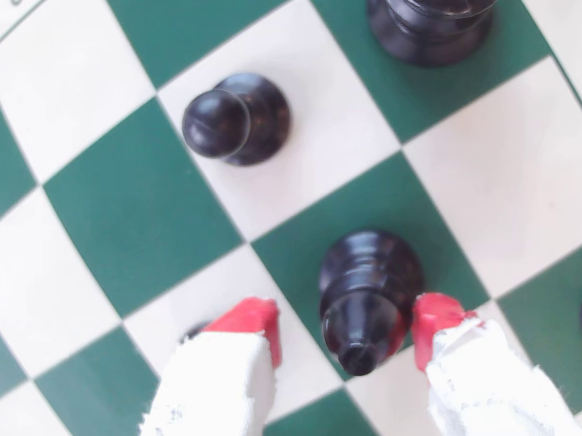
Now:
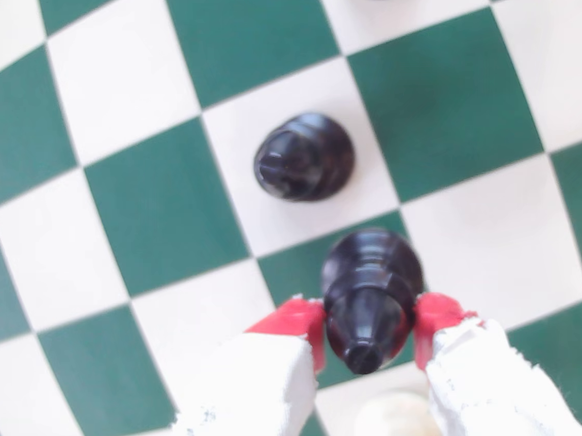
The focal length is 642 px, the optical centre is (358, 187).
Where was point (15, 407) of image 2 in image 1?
out of view
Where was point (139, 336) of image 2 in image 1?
out of view
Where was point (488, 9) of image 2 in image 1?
[341, 390]
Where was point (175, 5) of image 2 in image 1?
[56, 404]
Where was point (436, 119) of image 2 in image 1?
out of view
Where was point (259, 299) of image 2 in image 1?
out of view
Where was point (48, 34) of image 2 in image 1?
out of view
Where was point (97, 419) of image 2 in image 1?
out of view
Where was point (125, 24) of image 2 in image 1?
[24, 416]
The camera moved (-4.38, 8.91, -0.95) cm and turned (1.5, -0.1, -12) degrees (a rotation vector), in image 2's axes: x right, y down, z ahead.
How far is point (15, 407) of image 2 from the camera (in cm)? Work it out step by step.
In image 1: out of view, so can't triangulate
Estimated depth ≈ 16.3 cm
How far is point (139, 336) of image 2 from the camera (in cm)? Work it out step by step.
In image 1: out of view, so can't triangulate
Estimated depth ≈ 15.7 cm
